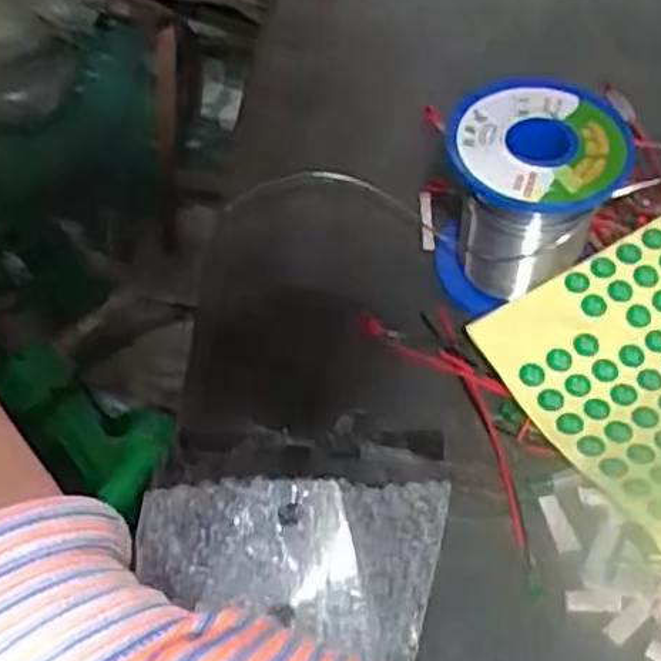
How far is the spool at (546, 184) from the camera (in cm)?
32.1
